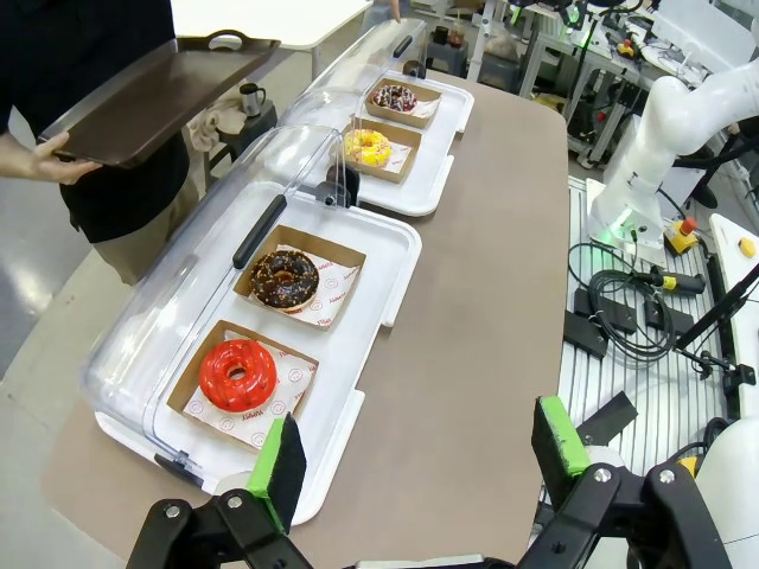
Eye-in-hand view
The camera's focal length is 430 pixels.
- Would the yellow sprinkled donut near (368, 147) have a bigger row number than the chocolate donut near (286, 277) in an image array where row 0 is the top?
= no
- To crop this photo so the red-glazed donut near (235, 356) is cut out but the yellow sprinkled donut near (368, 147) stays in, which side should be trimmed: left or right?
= left
